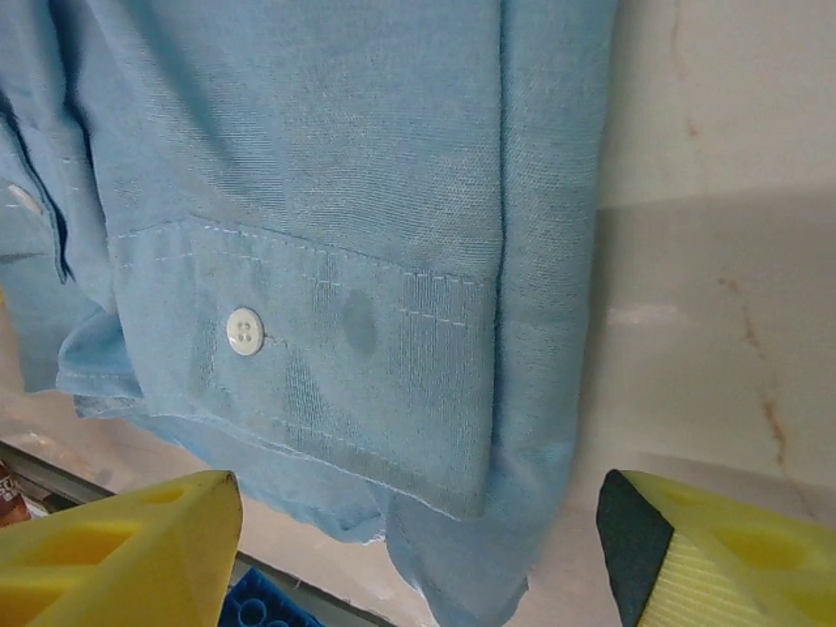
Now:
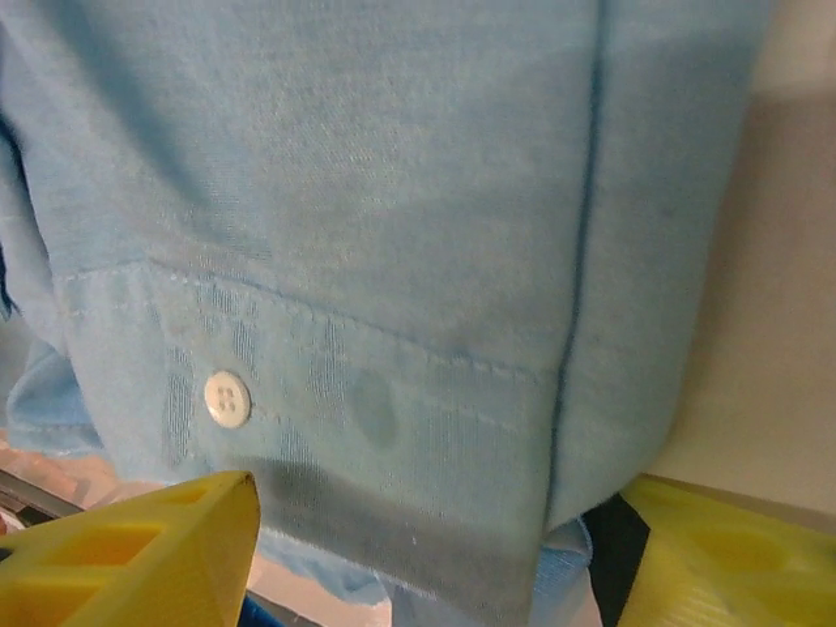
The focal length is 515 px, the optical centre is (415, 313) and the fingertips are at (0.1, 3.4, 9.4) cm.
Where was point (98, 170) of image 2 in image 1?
[157, 135]
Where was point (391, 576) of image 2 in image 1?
[373, 479]
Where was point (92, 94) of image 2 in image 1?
[157, 76]
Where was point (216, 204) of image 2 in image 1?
[244, 164]
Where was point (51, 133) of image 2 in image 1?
[117, 118]
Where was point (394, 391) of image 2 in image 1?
[374, 305]
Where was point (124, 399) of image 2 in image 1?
[160, 339]
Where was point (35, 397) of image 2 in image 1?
[82, 349]
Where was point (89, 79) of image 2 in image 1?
[156, 66]
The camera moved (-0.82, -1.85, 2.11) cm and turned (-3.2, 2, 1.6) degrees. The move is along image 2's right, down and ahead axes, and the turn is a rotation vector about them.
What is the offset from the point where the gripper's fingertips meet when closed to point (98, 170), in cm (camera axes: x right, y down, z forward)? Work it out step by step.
Same point in image 1: (157, 135)
Lens distortion: small
With the camera's turn undone = (157, 135) rotated by (3.2, -2, -1.6) degrees = (123, 106)
Shift in y = 106 - 170 = -64 px
Pixels from centre = 106 - 313 = -207 px
Depth = (focal length × move down - pixels from centre × move ahead) / shift = (515 × (-1.85) - (-207) × 2.11) / (-64) = (-952.75 - (-436.77)) / (-64) = -515.98 / (-64) = 8.1 cm
Right of the camera = (x - centre x) × depth / focal length = (98 - 415) × 8.1 / 515 = -5.0 cm
Down from the camera = (y - centre y) × depth / focal length = (170 - 313) × 8.1 / 515 = -2.2 cm
From the fingertips = (right, down, depth) - fingertips = (-5.0, -2.2, 8.1) - (0.1, 3.4, 9.4) = (-5.1, -5.6, -1.3) cm
Between the fingers? no
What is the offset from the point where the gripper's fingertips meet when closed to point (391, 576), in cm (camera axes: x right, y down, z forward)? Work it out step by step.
Same point in image 1: (373, 479)
Lens distortion: small
With the camera's turn undone = (373, 479) rotated by (3.2, -2, -1.6) degrees = (360, 450)
Shift in y = 450 - 576 = -126 px
Pixels from centre = 450 - 313 = 137 px
Depth = (focal length × move down - pixels from centre × move ahead) / shift = (515 × (-1.85) - 137 × 2.11) / (-126) = (-952.75 - 289.07) / (-126) = -1241.82 / (-126) = 9.9 cm
Right of the camera = (x - centre x) × depth / focal length = (391 - 415) × 9.9 / 515 = -0.5 cm
Down from the camera = (y - centre y) × depth / focal length = (576 - 313) × 9.9 / 515 = 5.1 cm
From the fingertips = (right, down, depth) - fingertips = (-0.5, 5.1, 9.9) - (0.1, 3.4, 9.4) = (-0.6, 1.7, 0.5) cm
Between the fingers? maybe
